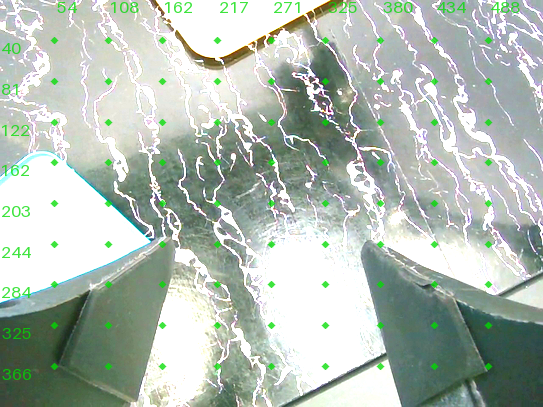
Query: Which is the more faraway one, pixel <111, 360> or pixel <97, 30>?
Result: Pixel <97, 30>.
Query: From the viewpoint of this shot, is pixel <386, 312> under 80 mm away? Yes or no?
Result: No.
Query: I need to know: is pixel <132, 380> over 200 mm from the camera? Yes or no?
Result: No.
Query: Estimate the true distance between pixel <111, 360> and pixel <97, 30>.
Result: 421 mm.
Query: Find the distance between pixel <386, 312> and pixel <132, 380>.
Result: 91 mm.
